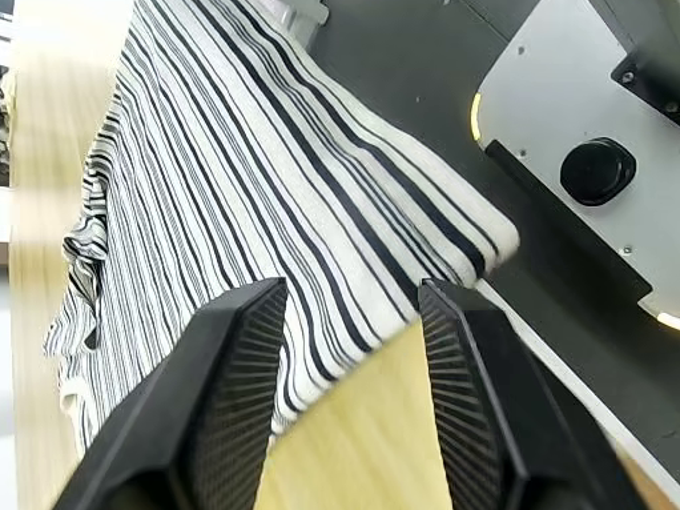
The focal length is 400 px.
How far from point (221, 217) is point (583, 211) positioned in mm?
470

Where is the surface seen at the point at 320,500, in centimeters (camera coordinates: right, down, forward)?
(-0.7, 8.3, 13.4)

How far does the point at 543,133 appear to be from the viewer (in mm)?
540

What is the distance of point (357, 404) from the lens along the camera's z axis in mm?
124

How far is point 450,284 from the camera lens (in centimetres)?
9.3

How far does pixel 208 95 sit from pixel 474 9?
2.917ft

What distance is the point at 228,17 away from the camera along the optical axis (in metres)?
0.210

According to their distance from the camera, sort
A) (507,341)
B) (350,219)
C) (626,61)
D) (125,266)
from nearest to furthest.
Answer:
(507,341)
(350,219)
(125,266)
(626,61)

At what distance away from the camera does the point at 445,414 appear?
7.8 cm

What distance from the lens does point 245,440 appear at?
72mm

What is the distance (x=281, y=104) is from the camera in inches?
6.72

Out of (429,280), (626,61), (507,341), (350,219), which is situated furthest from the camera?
(626,61)

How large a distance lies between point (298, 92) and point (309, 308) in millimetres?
88

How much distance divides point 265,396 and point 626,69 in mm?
577

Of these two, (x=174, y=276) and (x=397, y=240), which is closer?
(x=397, y=240)

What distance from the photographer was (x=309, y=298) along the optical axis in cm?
14.2

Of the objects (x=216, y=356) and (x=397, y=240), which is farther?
(x=397, y=240)

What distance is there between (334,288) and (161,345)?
6.35 inches

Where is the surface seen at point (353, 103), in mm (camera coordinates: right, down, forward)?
(5, -57, 153)

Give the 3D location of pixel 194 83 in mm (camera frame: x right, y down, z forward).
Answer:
(-78, -92, 227)

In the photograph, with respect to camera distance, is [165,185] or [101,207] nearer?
[165,185]

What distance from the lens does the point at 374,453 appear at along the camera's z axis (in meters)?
0.117

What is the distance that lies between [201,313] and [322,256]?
0.218 feet
